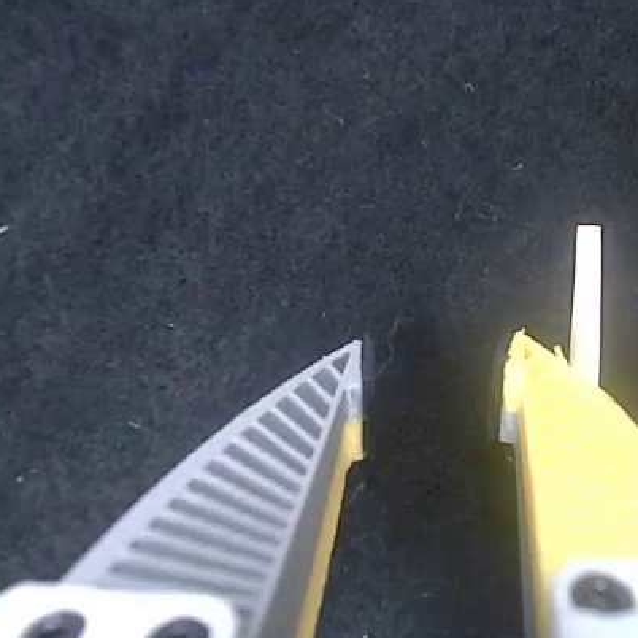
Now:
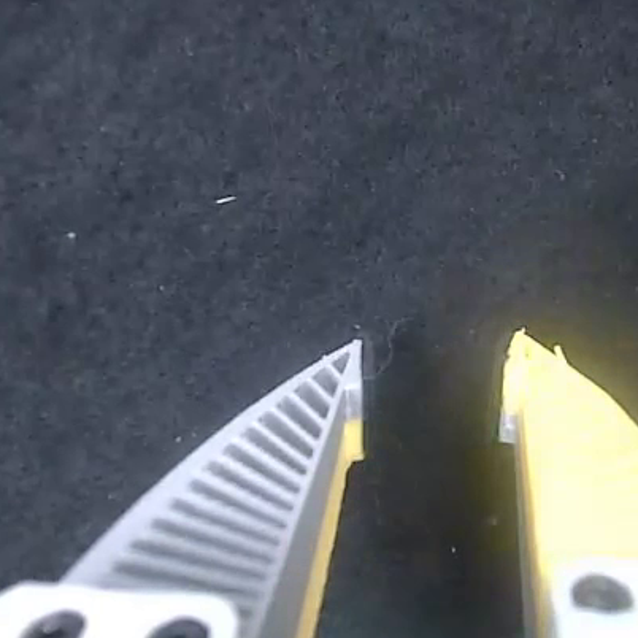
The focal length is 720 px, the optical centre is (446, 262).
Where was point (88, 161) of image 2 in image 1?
out of view
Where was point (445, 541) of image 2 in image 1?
hidden
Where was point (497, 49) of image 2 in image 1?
[238, 8]
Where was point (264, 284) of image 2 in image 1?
[62, 305]
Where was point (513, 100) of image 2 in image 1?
[269, 55]
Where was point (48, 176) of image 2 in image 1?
out of view
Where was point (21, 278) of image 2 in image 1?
out of view
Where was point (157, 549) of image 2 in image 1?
on the gripper
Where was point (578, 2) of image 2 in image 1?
out of view
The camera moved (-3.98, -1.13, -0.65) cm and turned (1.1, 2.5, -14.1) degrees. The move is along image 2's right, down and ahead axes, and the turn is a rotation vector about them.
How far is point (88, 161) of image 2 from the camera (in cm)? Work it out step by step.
In image 1: out of view, so can't triangulate
Estimated depth ≈ 12.4 cm
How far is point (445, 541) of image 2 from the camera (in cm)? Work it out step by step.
In image 1: hidden, so can't triangulate
Estimated depth ≈ 13.9 cm
